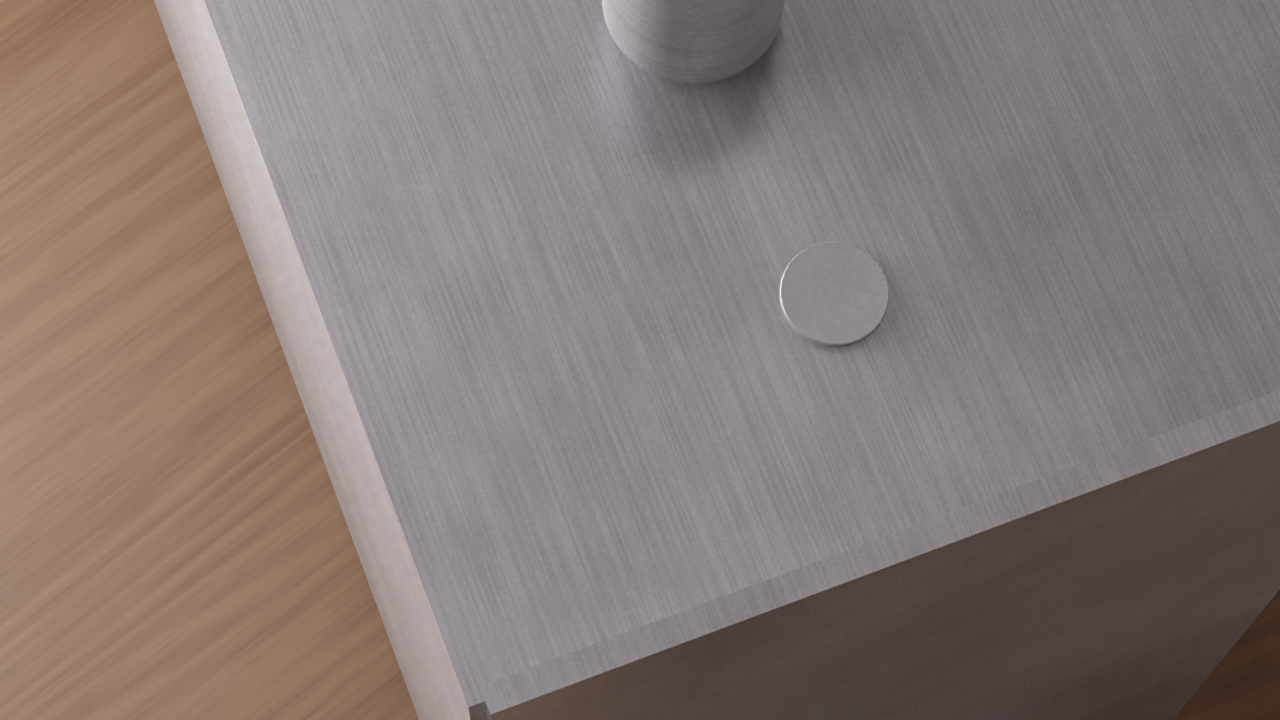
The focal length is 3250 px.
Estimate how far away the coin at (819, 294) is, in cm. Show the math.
Physical size ~ 2.2 cm
Edges: (779, 294), (888, 294)
Apparent size = 888 - 779 = 109 px
Depth = focal length * physical size / apparent size = 3250 * 2.2 / 109 = 65.6 cm
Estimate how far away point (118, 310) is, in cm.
104.0
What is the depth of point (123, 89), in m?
1.06
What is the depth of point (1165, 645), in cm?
86.2
